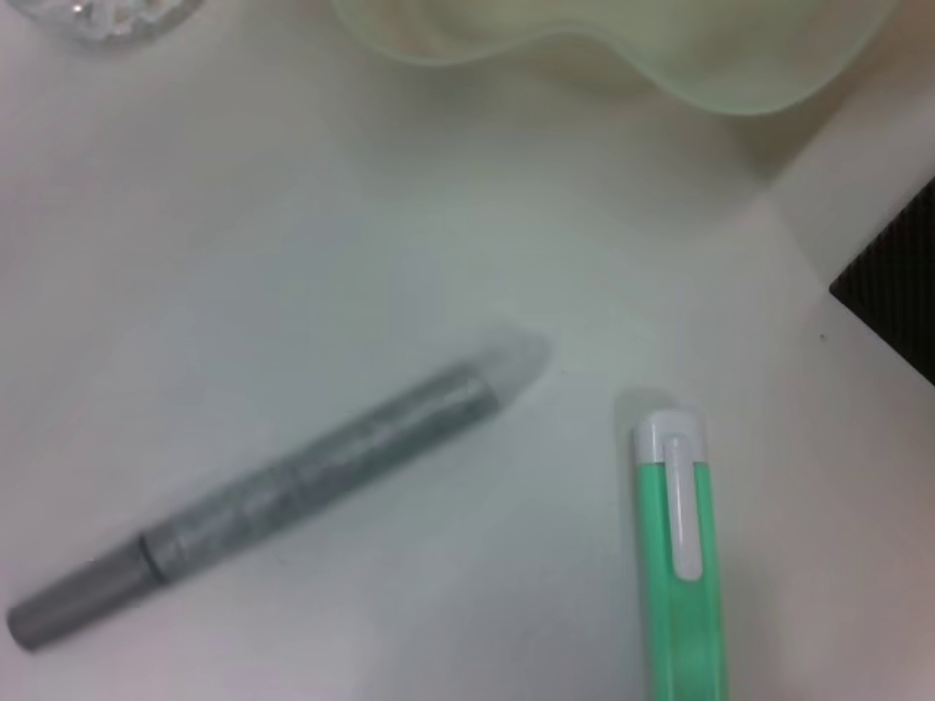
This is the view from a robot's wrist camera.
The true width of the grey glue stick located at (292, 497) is 0.6 in.
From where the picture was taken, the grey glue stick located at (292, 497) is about 8.0 in away.
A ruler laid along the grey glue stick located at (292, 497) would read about 5.4 in.
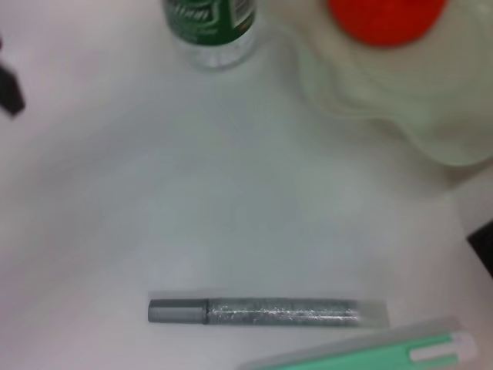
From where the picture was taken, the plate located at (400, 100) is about 12.2 in away.
